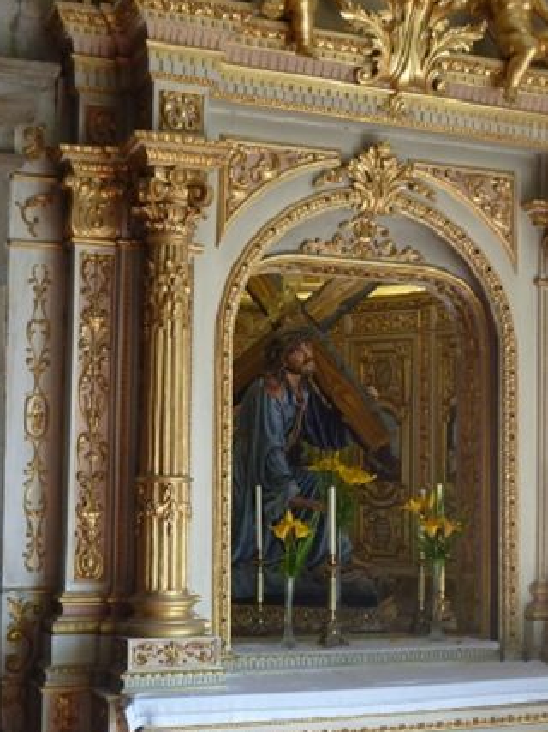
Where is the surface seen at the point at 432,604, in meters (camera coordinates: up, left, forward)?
(-0.94, -0.62, 5.17)

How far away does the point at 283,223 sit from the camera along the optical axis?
487 cm

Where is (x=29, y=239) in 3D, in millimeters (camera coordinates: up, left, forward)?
(434, 836, 4591)

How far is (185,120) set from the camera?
14.8 feet

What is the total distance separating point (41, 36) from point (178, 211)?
2.74 ft

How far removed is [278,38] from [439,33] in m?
0.63

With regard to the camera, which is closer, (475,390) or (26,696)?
(26,696)

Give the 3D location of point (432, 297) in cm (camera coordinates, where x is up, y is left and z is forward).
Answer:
(28, -65, 539)

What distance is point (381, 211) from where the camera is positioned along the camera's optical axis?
16.5 ft

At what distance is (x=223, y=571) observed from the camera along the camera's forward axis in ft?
15.2

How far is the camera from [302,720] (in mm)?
4291

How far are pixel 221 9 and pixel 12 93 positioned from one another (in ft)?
2.48

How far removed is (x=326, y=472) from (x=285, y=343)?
553 mm

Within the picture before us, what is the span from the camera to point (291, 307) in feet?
17.7

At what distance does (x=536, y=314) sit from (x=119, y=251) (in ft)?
5.54

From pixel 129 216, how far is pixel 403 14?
4.20 ft

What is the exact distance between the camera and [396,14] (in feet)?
16.0

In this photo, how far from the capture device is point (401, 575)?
5.43 meters

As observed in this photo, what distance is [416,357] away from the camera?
5483 millimetres
